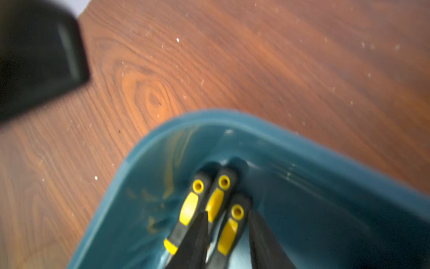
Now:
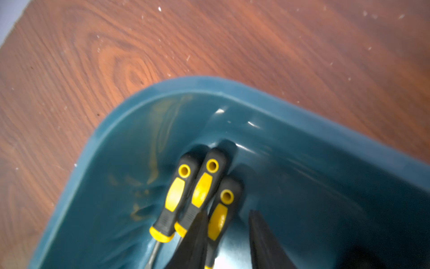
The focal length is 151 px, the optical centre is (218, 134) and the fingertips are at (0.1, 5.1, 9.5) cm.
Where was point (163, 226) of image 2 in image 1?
[177, 238]
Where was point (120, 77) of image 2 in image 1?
[140, 98]
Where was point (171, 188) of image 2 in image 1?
[185, 202]
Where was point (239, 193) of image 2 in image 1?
[248, 209]
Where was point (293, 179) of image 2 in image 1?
[299, 196]
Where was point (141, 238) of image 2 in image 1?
[155, 251]
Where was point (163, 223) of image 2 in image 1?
[177, 236]
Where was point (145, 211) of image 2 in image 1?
[161, 224]
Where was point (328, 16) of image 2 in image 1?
[330, 46]
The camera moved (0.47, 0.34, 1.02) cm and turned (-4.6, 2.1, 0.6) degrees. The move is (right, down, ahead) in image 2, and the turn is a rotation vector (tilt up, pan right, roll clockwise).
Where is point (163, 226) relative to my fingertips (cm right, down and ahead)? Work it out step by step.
In image 1: (177, 238)
Lens distortion: small
With the camera's turn undone = (177, 238) rotated by (4.6, -2.1, -0.6) degrees = (174, 222)
Parallax in x = 174 − 163 = 11 px
Pixels from centre = 174 − 218 = -44 px
Depth = (focal length × move right − pixels from centre × move ahead) ÷ parallax = (151 × 0.47 − (-44) × 1.02) ÷ 11 = (70.97 − (-44.88)) ÷ 11 = 115.85 ÷ 11 = 10.5 cm
Right of the camera ≈ -3.8 cm
Down from the camera ≈ 5.9 cm
Offset = (right, down, depth) − fingertips = (-3.8, 5.9, 10.5) − (0.1, 5.1, 9.5) = (-3.9, 0.8, 1.0) cm
Would the fingertips close on that exact spot? maybe
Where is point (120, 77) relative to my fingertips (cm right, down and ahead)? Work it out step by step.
In image 1: (140, 98)
Lens distortion: small, but non-square pixels can throw off triangulation
Estimated depth ≈ 14.6 cm
Right of the camera ≈ -9.6 cm
Down from the camera ≈ -5.2 cm
Offset = (right, down, depth) − fingertips = (-9.6, -5.2, 14.6) − (0.1, 5.1, 9.5) = (-9.7, -10.3, 5.1) cm
Would the fingertips close on that exact spot? no
